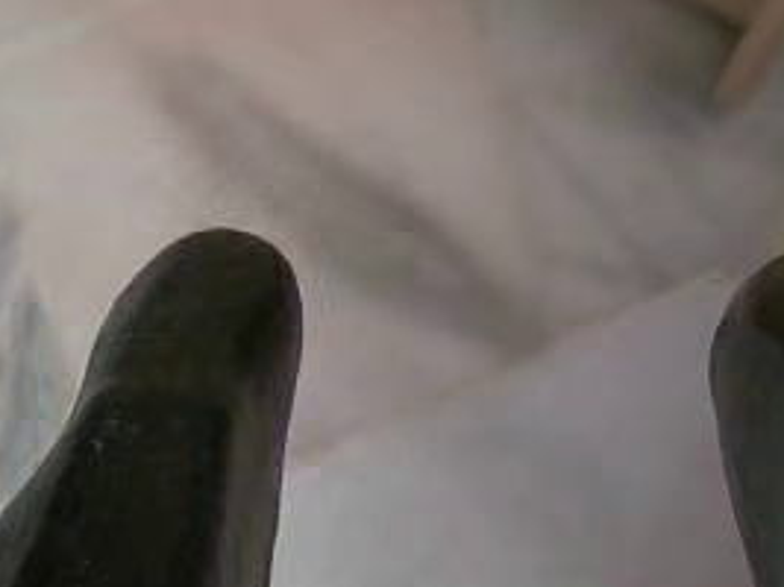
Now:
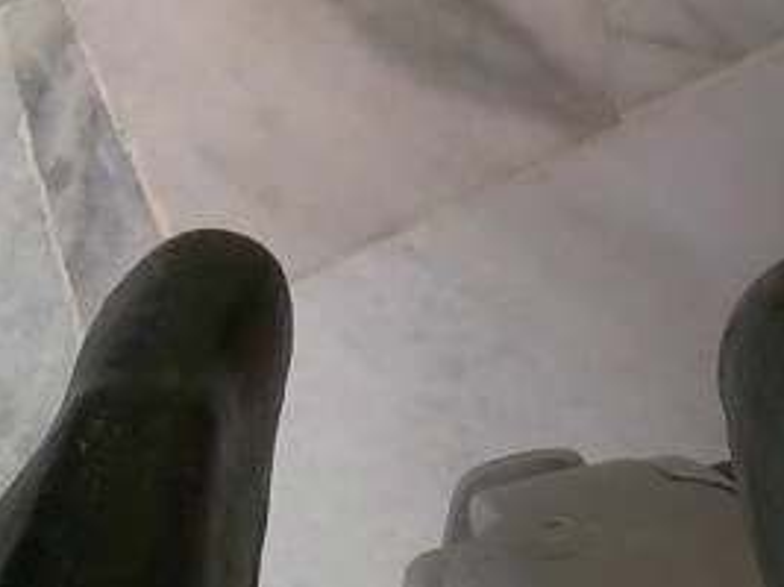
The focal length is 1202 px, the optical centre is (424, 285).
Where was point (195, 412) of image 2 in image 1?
on the gripper
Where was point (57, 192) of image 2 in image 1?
out of view
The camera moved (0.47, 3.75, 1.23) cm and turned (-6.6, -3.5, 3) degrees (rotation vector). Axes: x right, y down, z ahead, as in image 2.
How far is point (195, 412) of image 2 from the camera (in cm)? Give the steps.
Same point in image 1: it moves with the camera, so can't triangulate
Estimated depth ≈ 7.3 cm
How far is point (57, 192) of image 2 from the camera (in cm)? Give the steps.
Same point in image 1: out of view, so can't triangulate
Estimated depth ≈ 58.2 cm
